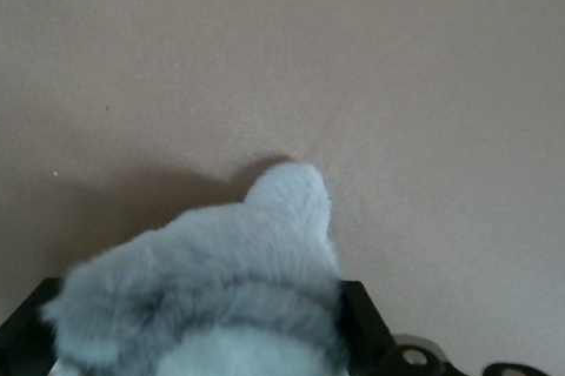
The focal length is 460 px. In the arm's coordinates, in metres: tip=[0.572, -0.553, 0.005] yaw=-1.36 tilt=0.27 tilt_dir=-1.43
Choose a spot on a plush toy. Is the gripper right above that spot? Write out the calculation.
Plush toy: at (208, 314)
Going straight down, the gripper lands at: (203, 306)
Gap right in the picture: about -0.005 m
Gap up in the picture: about 0.015 m
Picture right, in the arm's axes = (cos(yaw), sin(yaw)) = (cos(-1.36), sin(-1.36)) = (0.209, -0.978)
Picture up, in the arm's axes = (-sin(yaw), cos(yaw)) = (0.978, 0.209)
Move = gap right * picture right + gap up * picture up = -0.005 * (0.209, -0.978) + 0.015 * (0.978, 0.209) = (0.014, 0.008) m
New position = tip + move = (0.572, -0.553) + (0.014, 0.008) = (0.586, -0.545) m
Length of the move = sqrt(0.014^2 + 0.008^2) = 0.016 m
Lined up (within 0.02 m)? 0.016 < 0.02, so yes
